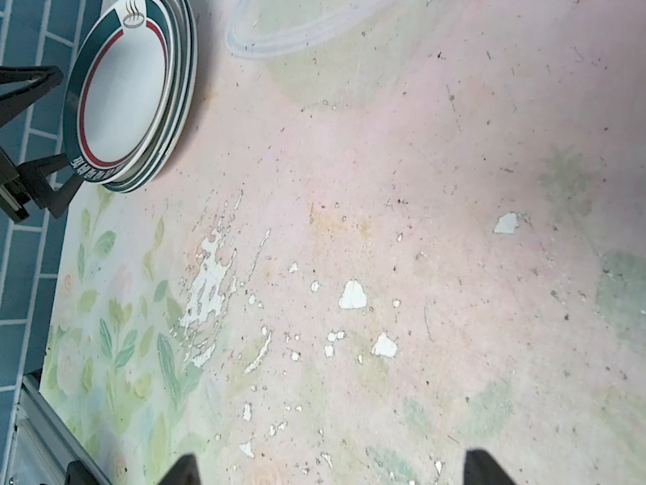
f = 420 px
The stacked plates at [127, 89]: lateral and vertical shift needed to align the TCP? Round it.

Left: 8 inches, up: 1 inch

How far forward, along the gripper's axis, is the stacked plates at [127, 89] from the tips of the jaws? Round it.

Approx. 16 inches

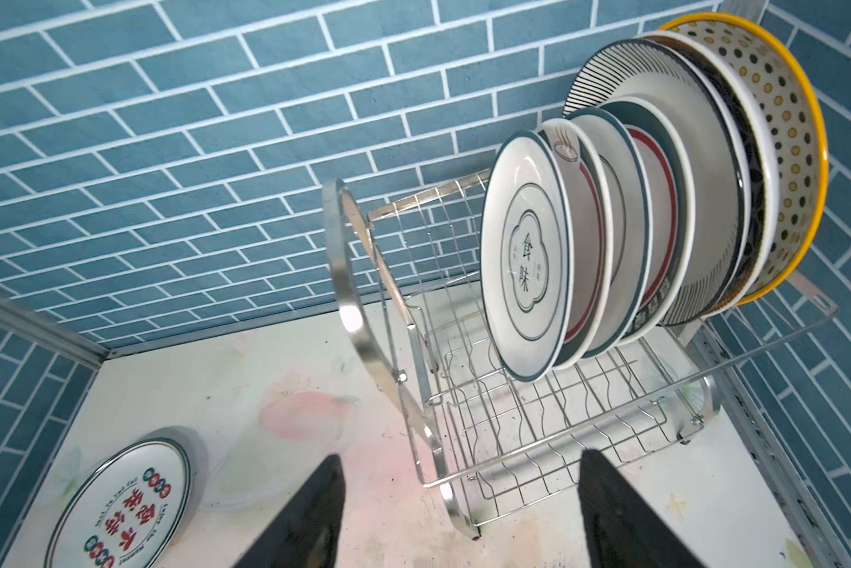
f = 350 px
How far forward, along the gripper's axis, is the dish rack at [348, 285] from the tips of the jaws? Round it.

Approx. 5 inches

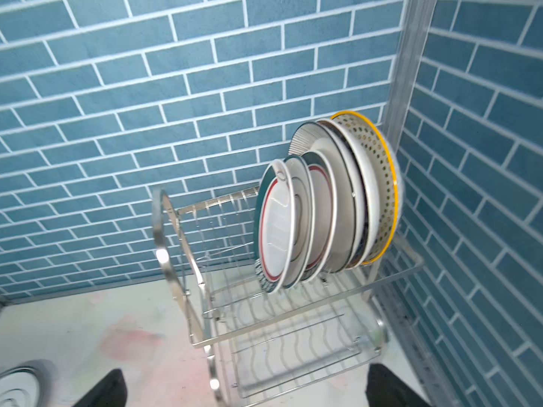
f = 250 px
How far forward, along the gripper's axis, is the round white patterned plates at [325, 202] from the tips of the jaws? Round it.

Approx. 9 inches

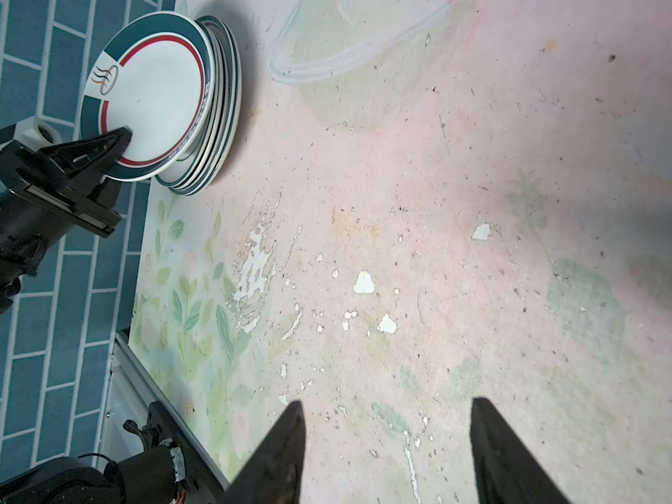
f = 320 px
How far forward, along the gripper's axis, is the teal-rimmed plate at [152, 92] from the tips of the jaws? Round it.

Approx. 13 inches

